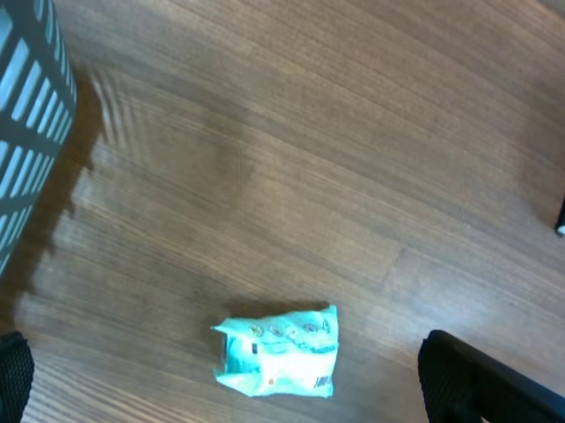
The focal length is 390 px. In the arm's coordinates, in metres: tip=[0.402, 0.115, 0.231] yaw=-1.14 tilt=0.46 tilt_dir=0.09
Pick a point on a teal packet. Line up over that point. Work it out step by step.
Teal packet: at (281, 347)
Where the gripper would land: (180, 246)
Offset right in the picture ~ 0.080 m
Offset up in the picture ~ -0.080 m
Picture right, in the arm's axes = (cos(yaw), sin(yaw)) = (cos(-1.14), sin(-1.14)) = (0.418, -0.909)
Picture up, in the arm's axes = (-sin(yaw), cos(yaw)) = (0.909, 0.418)
Move = offset right * picture right + offset up * picture up = 0.080 * (0.418, -0.909) + (-0.080) * (0.909, 0.418) = (-0.039, -0.106) m
Goal = tip + move = (0.402, 0.115) + (-0.039, -0.106) = (0.363, 0.009) m
Length of the move = sqrt((-0.039)**2 + (-0.106)**2) = 0.113 m
Lined up before the move (within 0.02 m)? 0.113 >= 0.02, so no
